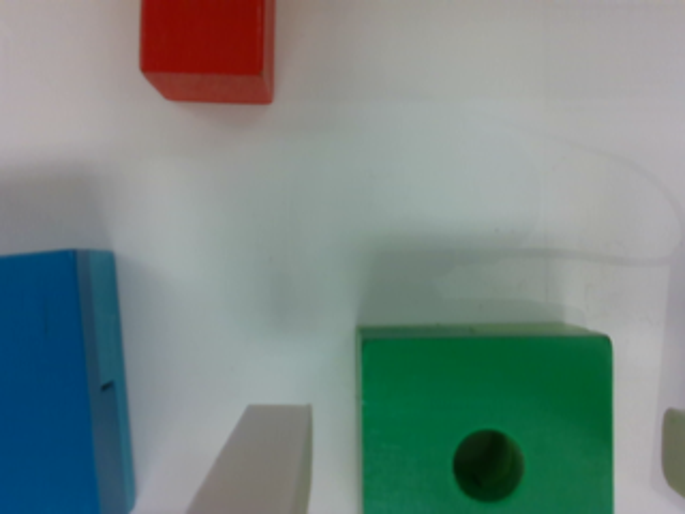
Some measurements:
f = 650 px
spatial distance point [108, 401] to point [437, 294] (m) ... 0.09
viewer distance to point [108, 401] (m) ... 0.17
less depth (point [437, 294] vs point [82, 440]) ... point [82, 440]
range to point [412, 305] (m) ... 0.19
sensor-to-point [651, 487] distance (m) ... 0.19
